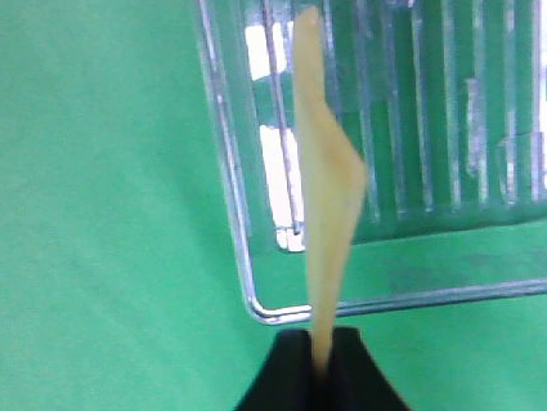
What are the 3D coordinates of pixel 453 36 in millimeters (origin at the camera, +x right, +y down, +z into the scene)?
(67, -63, 234)

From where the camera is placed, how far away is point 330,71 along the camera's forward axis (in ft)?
0.793

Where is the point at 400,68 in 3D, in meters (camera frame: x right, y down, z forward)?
(0.048, -0.052, 0.240)

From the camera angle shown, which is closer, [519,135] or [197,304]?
[519,135]

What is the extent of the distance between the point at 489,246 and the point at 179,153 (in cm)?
13.4

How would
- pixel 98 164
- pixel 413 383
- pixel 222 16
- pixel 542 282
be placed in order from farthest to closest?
pixel 413 383
pixel 98 164
pixel 222 16
pixel 542 282

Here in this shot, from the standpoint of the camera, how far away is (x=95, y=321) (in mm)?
284

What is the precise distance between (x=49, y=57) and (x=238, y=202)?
0.297ft

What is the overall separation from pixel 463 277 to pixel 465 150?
0.057m

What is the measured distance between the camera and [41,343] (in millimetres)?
290

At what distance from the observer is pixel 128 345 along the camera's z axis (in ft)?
0.943

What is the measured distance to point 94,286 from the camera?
0.279m

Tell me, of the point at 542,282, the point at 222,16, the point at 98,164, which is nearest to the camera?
the point at 542,282

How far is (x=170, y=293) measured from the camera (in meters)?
0.278

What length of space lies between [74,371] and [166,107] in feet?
0.424

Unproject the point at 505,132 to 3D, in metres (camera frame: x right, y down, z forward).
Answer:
(0.091, -0.029, 0.245)

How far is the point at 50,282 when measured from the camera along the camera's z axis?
0.918 ft

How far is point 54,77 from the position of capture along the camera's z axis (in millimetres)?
252

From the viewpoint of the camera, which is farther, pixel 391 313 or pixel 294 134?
pixel 391 313

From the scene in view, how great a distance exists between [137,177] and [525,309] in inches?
6.87

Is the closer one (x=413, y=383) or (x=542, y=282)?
(x=542, y=282)

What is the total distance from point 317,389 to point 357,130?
0.157 m

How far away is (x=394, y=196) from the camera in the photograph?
0.256 m
